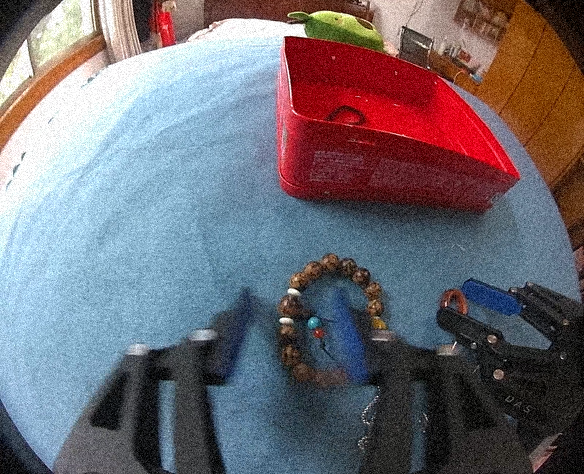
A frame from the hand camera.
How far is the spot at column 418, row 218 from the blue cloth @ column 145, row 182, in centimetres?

23 centimeters

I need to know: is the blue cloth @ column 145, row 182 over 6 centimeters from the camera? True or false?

true

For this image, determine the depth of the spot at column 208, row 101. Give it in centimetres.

21 centimeters

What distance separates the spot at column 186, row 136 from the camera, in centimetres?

18 centimeters

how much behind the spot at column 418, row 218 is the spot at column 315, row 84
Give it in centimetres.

9 centimeters

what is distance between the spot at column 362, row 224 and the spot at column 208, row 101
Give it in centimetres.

22 centimeters

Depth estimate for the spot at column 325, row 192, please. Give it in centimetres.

16 centimeters

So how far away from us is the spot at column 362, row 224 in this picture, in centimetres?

16 centimeters

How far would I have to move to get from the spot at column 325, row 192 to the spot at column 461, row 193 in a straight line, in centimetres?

13 centimeters

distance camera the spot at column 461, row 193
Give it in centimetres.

16 centimeters

